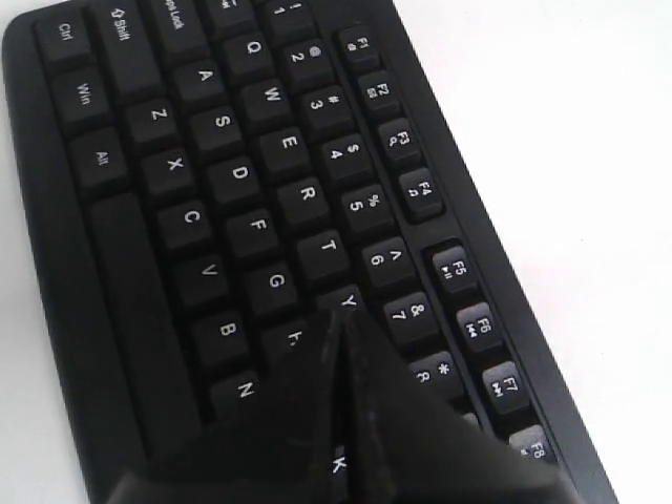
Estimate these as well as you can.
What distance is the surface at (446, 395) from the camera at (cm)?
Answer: 15.5 centimetres
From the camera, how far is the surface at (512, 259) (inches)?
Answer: 7.6 inches
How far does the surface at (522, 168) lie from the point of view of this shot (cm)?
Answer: 20.2 centimetres
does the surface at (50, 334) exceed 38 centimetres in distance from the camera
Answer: no
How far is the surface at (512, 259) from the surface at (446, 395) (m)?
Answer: 0.063 metres
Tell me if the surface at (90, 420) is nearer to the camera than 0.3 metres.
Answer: yes
